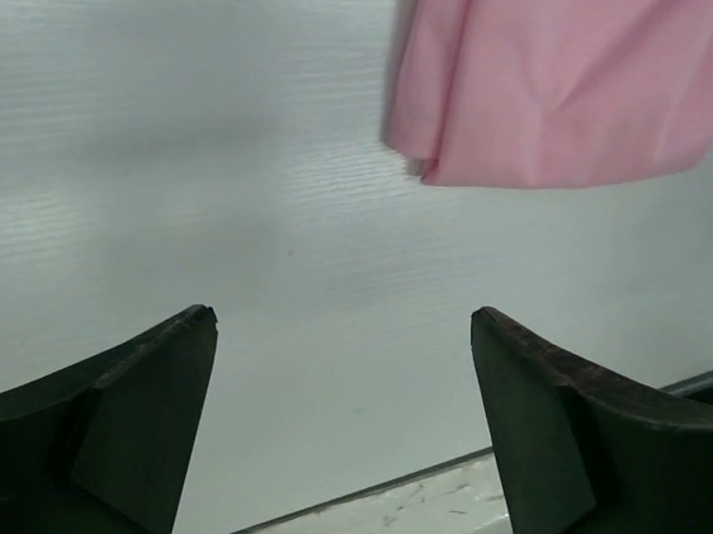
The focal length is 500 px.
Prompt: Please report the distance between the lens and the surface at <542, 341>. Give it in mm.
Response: 113 millimeters

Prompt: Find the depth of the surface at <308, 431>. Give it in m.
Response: 0.304 meters

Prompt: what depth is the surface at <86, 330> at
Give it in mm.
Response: 228 millimeters

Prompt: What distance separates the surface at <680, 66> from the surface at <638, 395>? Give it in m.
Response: 0.230 meters

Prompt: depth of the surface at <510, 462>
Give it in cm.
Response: 11.7 centimeters

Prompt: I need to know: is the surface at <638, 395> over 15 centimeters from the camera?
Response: nope

